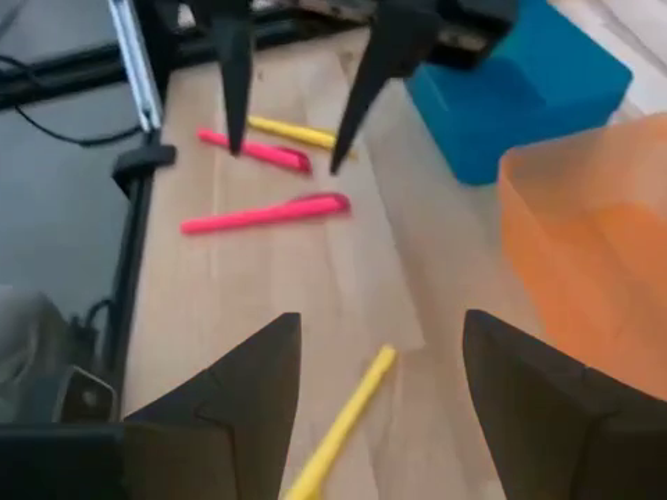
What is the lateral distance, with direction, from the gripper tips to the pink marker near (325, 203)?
Looks like 0.024 metres to the left.
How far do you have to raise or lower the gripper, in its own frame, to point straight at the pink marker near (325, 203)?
It's 0.032 metres down in the gripper's frame.
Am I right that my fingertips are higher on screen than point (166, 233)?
No.
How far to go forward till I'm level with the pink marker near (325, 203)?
Approximately 0.248 metres.
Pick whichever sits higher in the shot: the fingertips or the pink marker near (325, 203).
In the shot, the pink marker near (325, 203) appears higher than the fingertips.
